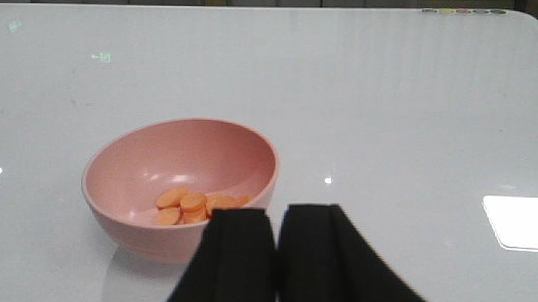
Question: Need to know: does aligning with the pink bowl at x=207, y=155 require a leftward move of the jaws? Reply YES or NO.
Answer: YES

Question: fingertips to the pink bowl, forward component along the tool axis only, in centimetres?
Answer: ~28.2 cm

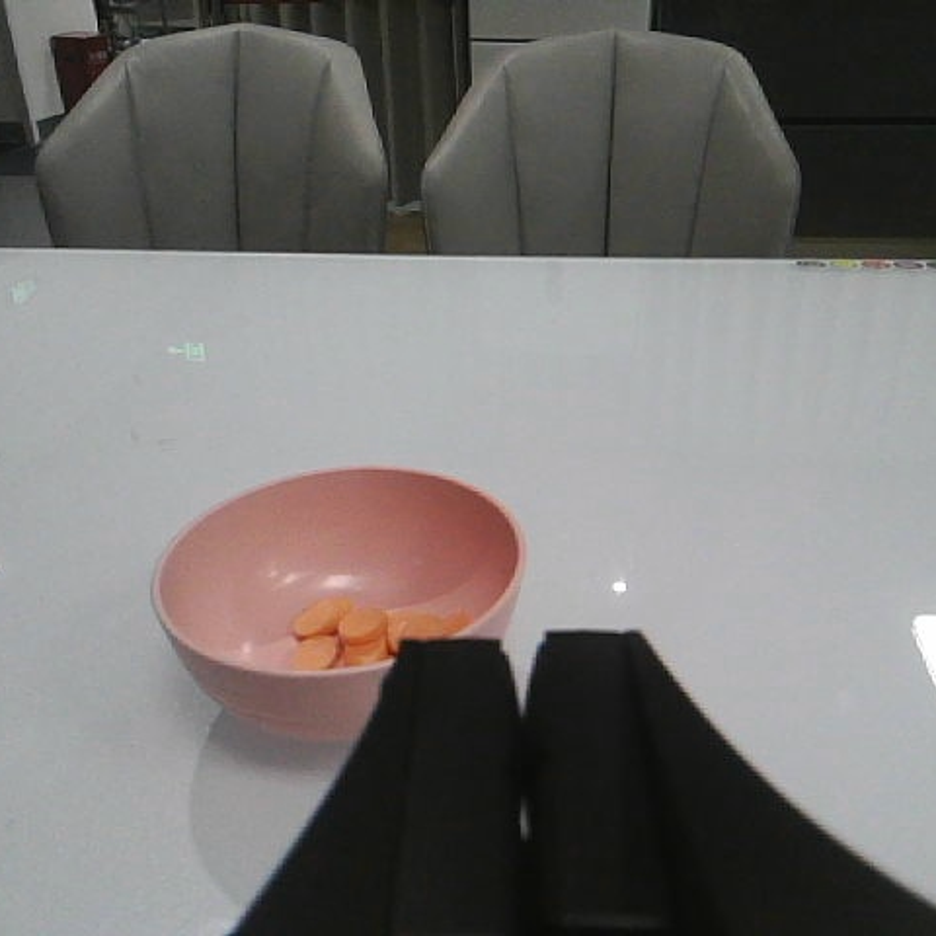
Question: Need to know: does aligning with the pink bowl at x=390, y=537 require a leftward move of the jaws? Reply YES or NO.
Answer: YES

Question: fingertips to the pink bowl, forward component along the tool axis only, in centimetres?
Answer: ~28.3 cm

